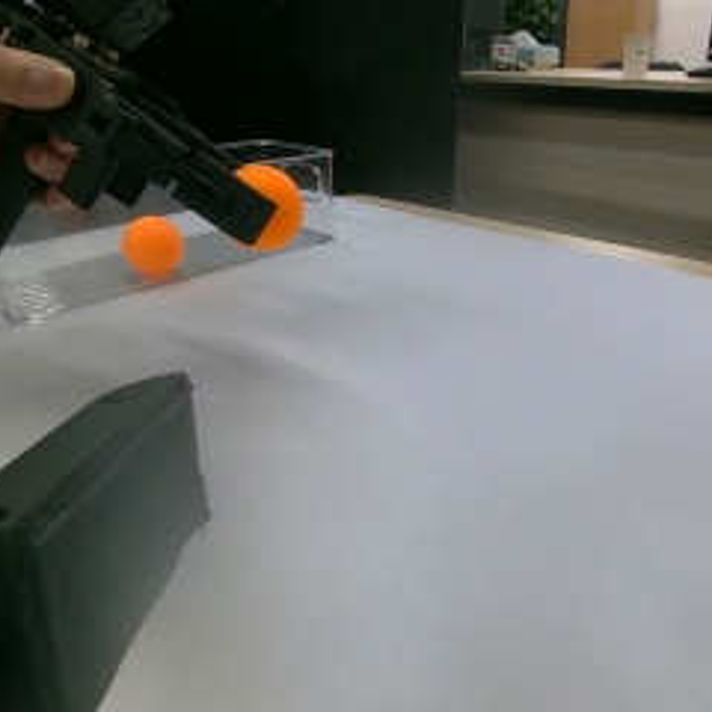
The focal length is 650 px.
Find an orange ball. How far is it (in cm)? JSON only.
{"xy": [152, 244], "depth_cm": 41.9}
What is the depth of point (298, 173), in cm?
49.4
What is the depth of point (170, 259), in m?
0.434
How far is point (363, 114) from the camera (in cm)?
108.0
